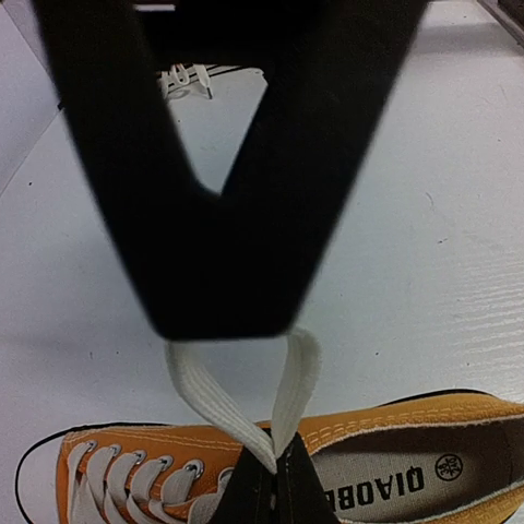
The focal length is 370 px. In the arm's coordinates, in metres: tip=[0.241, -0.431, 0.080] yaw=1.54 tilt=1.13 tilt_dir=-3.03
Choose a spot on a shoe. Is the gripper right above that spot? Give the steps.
Shoe: pixel (448, 455)
Going straight down, the gripper lands at: (319, 462)
Offset right in the picture ≈ 0.052 m
Offset up in the picture ≈ -0.004 m
Picture right, in the arm's axes = (cos(yaw), sin(yaw)) = (cos(1.54), sin(1.54)) = (0.031, 1.000)
Picture up, in the arm's axes = (-sin(yaw), cos(yaw)) = (-1.000, 0.031)
Move = offset right * picture right + offset up * picture up = 0.052 * (0.031, 1.000) + (-0.004) * (-1.000, 0.031) = (0.006, 0.052) m
Target = tip + move = (0.241, -0.431) + (0.006, 0.052) = (0.247, -0.379) m
Distance to move = sqrt(0.006^2 + 0.052^2) = 0.052 m
Lined up (within 0.02 m)? 0.052 >= 0.02, so no
